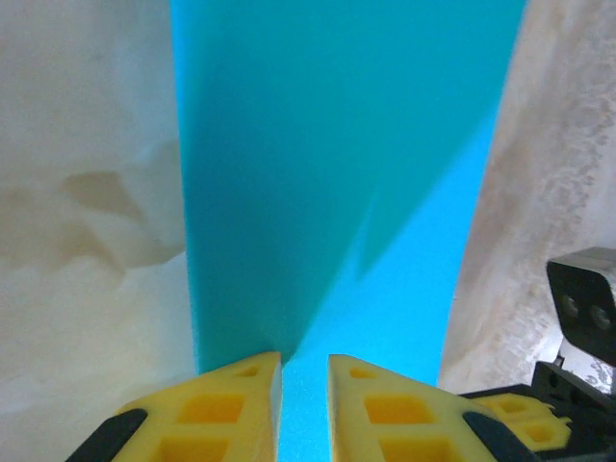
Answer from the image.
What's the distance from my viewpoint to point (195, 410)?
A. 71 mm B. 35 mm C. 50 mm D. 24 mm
A. 71 mm
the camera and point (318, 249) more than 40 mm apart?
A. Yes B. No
A. Yes
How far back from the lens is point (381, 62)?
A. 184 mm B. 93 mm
B. 93 mm
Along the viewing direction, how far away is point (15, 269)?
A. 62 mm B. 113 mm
A. 62 mm
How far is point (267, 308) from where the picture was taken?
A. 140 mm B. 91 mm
B. 91 mm
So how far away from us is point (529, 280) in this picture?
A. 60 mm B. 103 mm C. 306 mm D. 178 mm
C. 306 mm
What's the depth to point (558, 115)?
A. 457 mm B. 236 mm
B. 236 mm
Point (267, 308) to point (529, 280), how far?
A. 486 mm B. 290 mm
B. 290 mm
